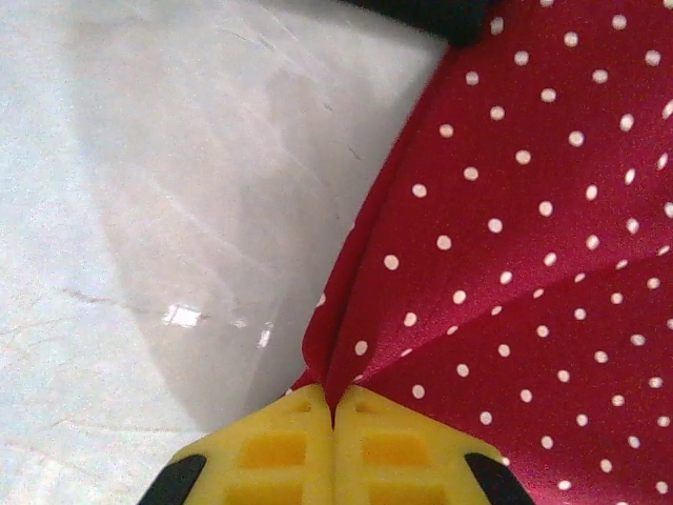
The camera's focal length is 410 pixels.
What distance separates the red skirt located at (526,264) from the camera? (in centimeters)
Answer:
~12.4 cm.
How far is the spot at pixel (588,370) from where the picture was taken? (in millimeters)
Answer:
~137 mm.
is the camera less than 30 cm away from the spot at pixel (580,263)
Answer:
Yep.
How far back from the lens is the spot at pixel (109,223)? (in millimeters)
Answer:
~129 mm.
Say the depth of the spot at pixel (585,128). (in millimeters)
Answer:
~119 mm.
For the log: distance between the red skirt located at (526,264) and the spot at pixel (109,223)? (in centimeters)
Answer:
~12.9 cm.
